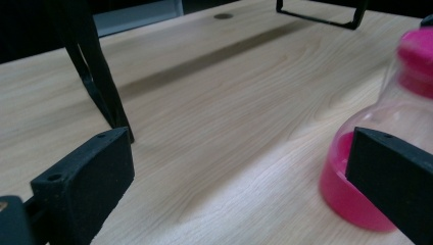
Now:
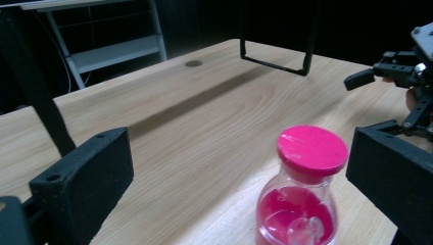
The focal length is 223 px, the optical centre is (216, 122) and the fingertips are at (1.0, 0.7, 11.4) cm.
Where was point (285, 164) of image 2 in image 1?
[419, 71]
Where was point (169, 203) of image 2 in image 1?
[210, 148]
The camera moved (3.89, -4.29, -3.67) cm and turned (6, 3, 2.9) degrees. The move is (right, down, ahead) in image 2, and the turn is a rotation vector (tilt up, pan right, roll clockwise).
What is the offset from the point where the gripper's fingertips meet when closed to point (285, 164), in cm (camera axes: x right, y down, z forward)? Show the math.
In image 1: (419, 71)
Lens distortion: small
With the camera's turn undone = (419, 71) rotated by (-6, -3, -2.9) degrees = (393, 88)
Shift in x = 393 - 285 = 108 px
Pixels from centre = 393 - 216 = 177 px
Depth = (focal length · move right - pixels from centre · move ahead) / shift = (223 · 3.89 - 177 · (-3.67)) / 108 = (867.47 - (-649.59)) / 108 = 1517.06 / 108 = 14.0 cm
Right of the camera = (x - centre x) · depth / focal length = (285 - 216) · 14.0 / 223 = 4.3 cm
Down from the camera = (y - centre y) · depth / focal length = (164 - 122) · 14.0 / 223 = 2.6 cm
Offset = (right, down, depth) - fingertips = (4.3, 2.6, 14.0) - (1.0, 0.7, 11.4) = (3.3, 1.9, 2.6) cm
Between the fingers? no
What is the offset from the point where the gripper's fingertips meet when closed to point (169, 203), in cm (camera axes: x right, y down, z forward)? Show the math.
In image 1: (210, 148)
Lens distortion: small
With the camera's turn undone = (210, 148) rotated by (-6, -3, -2.9) degrees = (200, 173)
Shift in x = 200 - 169 = 31 px
Pixels from centre = 200 - 216 = -16 px
Depth = (focal length · move right - pixels from centre · move ahead) / shift = (223 · 3.89 - (-16) · (-3.67)) / 31 = (867.47 - 58.72) / 31 = 808.75 / 31 = 26.1 cm
Right of the camera = (x - centre x) · depth / focal length = (169 - 216) · 26.1 / 223 = -5.5 cm
Down from the camera = (y - centre y) · depth / focal length = (203 - 122) · 26.1 / 223 = 9.5 cm
Offset = (right, down, depth) - fingertips = (-5.5, 9.5, 26.1) - (1.0, 0.7, 11.4) = (-6.5, 8.8, 14.7) cm
Between the fingers? no
